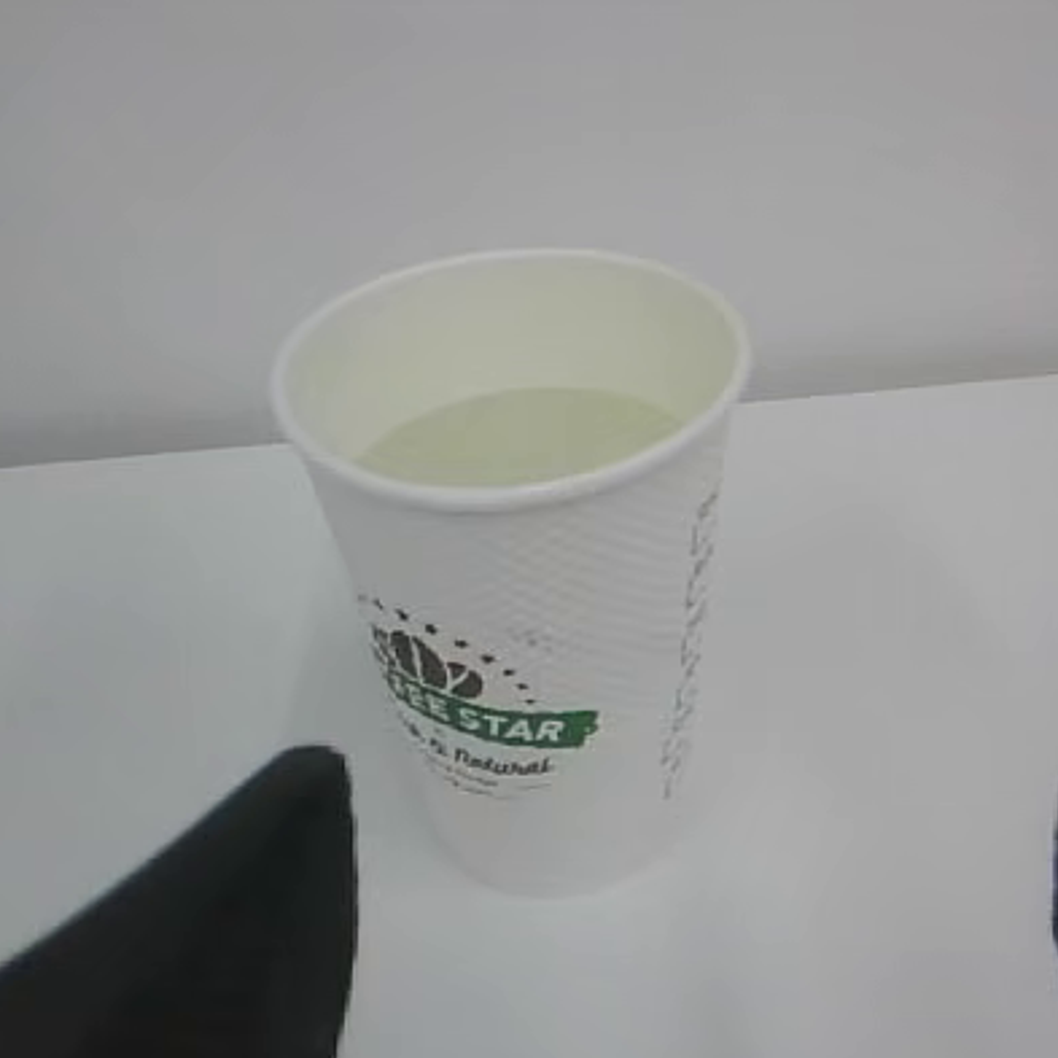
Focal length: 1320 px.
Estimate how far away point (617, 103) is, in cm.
37.7
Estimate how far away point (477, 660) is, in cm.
22.7
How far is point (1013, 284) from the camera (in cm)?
44.4
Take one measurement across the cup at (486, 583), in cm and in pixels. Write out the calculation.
Real size ≈ 12.7 cm
Endpoints: (455, 856), (525, 251)
Apparent size = √((525 − 455)² + (856 − 251)²) = 609 px
